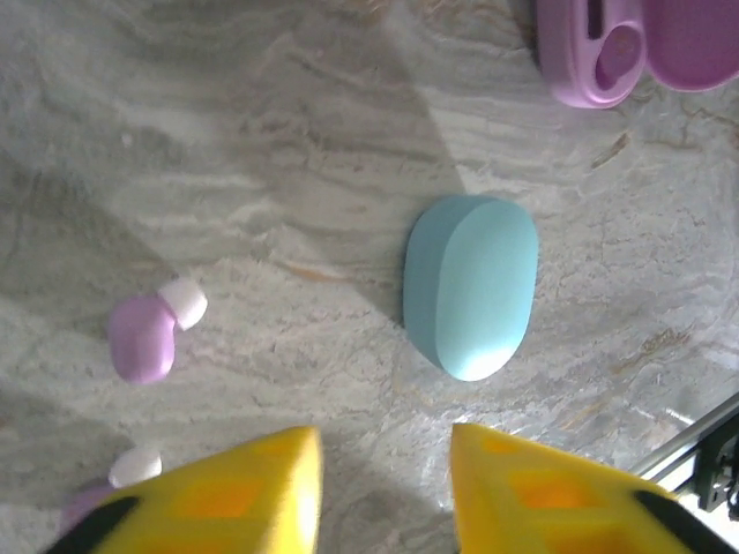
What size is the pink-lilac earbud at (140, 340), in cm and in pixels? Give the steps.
Real size ≈ 2.7 cm
Opposite edges: (120, 375), (179, 278)
Size in pixels = √((179 - 120)² + (375 - 278)²) = 114 px
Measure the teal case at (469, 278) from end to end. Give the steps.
Real size ≈ 5.7 cm
Opposite edges: (458, 378), (478, 197)
Size in pixels = √((478 - 458)² + (378 - 197)²) = 182 px
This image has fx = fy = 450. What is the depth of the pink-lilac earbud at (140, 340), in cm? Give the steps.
Depth = focal length · real size / size in pixels = 450 · 2.7 / 114 = 10.7 cm
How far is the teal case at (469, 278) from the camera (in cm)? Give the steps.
Depth = focal length · real size / size in pixels = 450 · 5.7 / 182 = 14.1 cm
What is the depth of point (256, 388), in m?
0.138
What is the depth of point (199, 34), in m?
0.105
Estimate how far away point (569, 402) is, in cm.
22.3
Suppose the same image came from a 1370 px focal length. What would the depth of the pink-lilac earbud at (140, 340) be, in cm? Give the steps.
Depth = focal length · real size / size in pixels = 1370 · 2.7 / 114 = 32.4 cm
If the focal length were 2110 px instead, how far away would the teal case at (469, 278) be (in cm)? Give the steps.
Depth = focal length · real size / size in pixels = 2110 · 5.7 / 182 = 66.1 cm
